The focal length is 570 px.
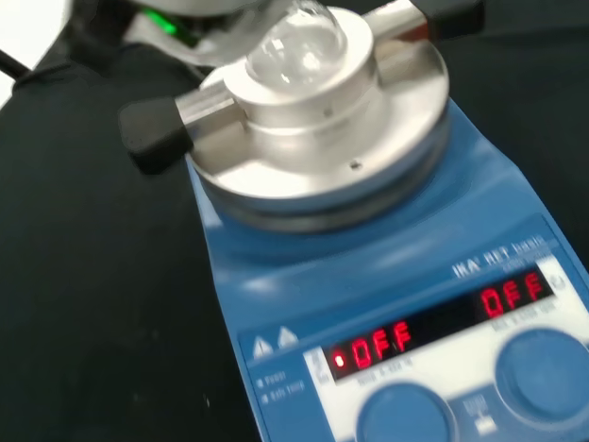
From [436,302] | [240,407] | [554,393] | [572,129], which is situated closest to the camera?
[554,393]

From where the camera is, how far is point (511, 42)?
1.423ft

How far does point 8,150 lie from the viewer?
0.514 m

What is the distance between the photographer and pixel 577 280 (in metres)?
0.267

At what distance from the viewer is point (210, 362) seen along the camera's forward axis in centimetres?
32.5

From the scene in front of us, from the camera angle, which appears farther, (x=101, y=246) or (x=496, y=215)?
(x=101, y=246)

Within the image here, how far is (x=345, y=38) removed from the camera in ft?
0.907

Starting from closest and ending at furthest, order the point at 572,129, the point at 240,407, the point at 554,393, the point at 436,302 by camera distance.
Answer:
the point at 554,393
the point at 436,302
the point at 240,407
the point at 572,129

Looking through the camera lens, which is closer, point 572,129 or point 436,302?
point 436,302

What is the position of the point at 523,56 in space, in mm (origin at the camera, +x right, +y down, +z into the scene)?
(166, -120, 422)

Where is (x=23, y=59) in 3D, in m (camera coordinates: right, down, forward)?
(-0.306, -0.183, 0.656)

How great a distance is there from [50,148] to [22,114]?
0.075 metres

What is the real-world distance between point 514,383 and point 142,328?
0.214 m

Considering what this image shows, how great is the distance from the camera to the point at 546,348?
0.830 ft

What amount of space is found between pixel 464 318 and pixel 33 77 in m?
0.503

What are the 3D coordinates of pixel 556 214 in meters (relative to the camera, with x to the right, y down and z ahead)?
(0.148, -0.003, 0.329)

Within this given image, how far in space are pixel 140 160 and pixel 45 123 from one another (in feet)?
0.980

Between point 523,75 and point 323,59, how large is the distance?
20.3 centimetres

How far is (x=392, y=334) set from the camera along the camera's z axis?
26.8 cm

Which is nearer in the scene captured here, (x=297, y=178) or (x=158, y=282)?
(x=297, y=178)

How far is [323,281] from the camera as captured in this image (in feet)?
0.932

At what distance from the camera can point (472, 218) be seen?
282mm

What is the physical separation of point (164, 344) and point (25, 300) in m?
0.118
